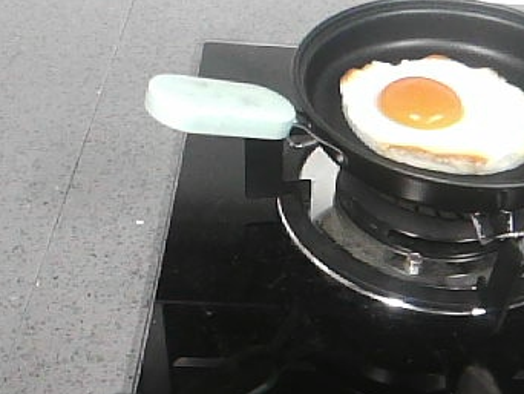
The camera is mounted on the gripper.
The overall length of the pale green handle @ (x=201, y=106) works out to 62 millimeters.
